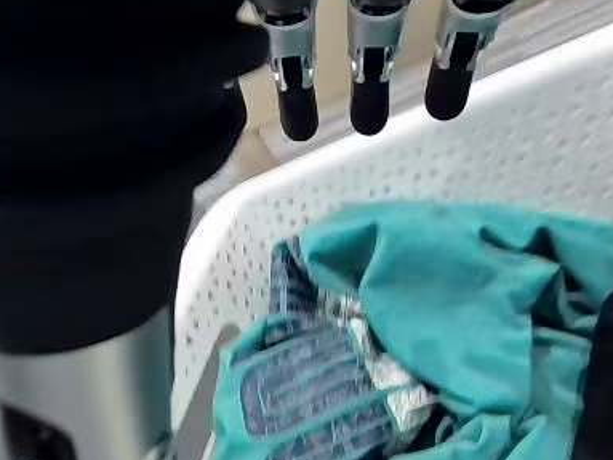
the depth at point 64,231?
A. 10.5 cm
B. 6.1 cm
B
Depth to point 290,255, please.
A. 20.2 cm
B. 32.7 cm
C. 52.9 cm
B
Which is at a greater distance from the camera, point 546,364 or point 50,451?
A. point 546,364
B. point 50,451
A
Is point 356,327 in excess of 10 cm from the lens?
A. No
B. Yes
B
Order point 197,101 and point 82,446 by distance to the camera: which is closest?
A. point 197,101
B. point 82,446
A
